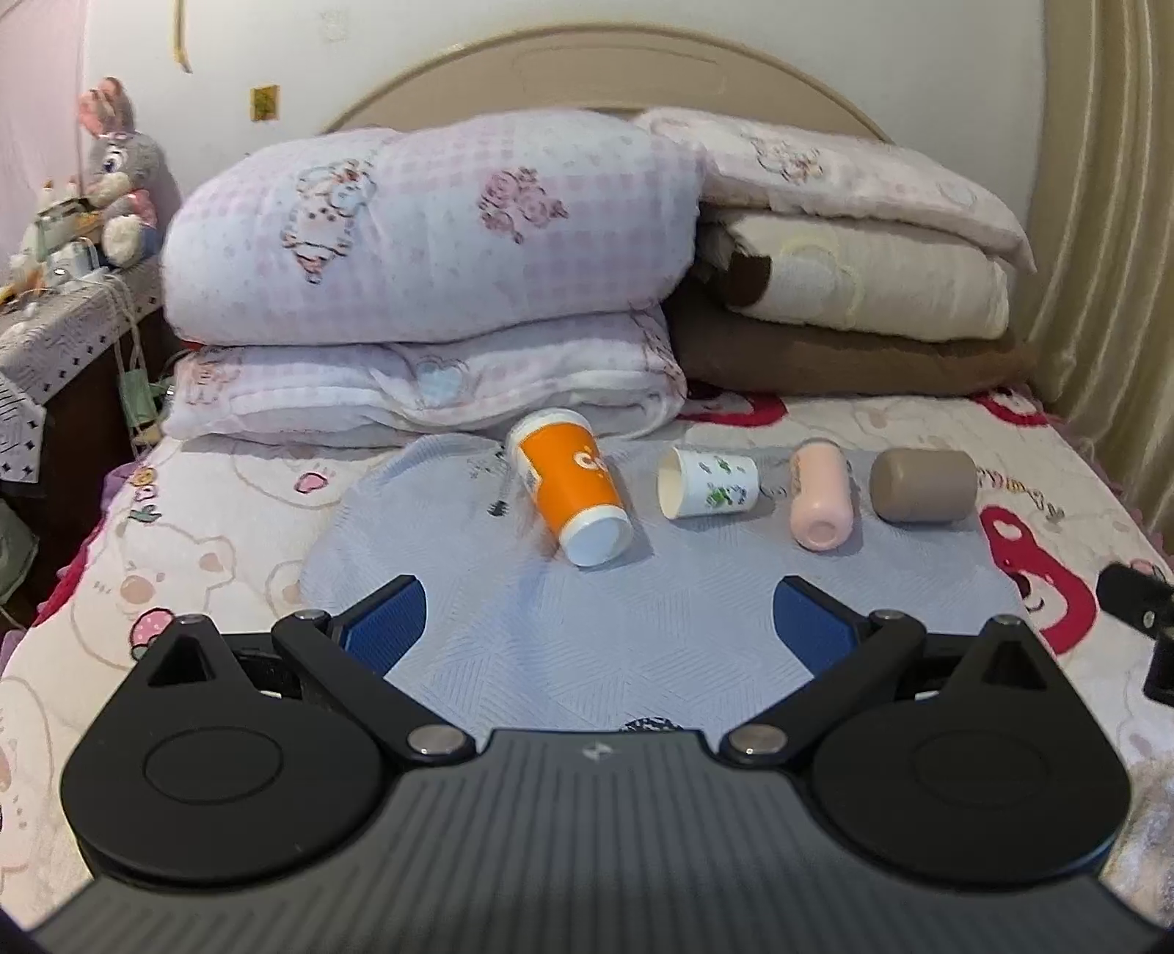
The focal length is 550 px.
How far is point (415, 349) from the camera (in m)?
0.61
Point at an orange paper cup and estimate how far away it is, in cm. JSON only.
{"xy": [573, 483], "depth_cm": 46.2}
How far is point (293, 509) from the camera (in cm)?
53.0
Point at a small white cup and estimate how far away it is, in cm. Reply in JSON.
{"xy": [708, 483], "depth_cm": 48.4}
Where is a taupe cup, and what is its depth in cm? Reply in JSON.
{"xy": [922, 486], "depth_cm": 47.3}
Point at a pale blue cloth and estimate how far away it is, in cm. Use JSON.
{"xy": [646, 624], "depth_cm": 41.6}
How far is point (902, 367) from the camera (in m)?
0.72
